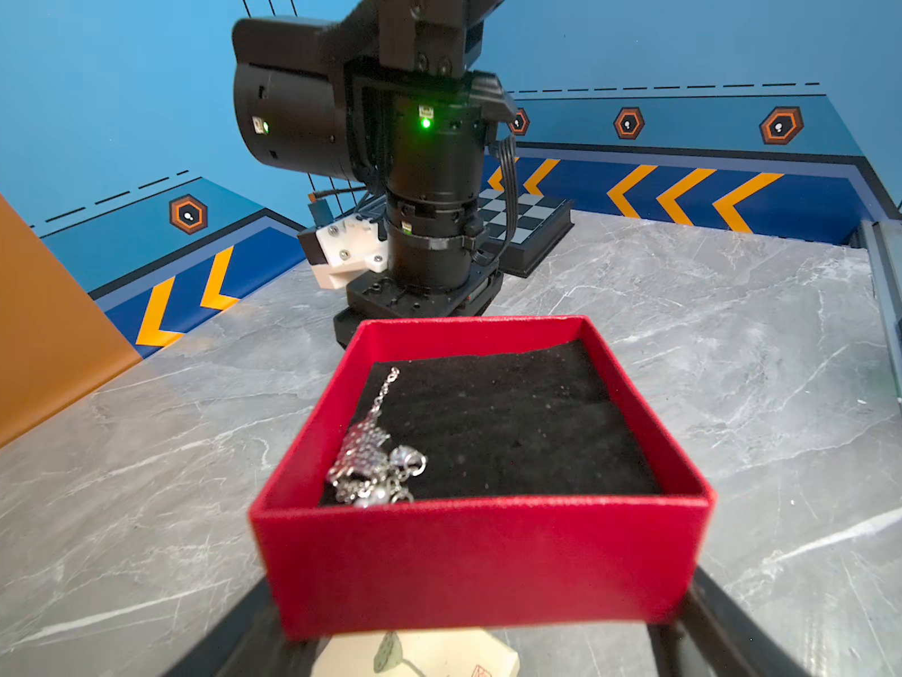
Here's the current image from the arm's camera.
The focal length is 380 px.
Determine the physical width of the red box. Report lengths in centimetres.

8.0 cm or so.

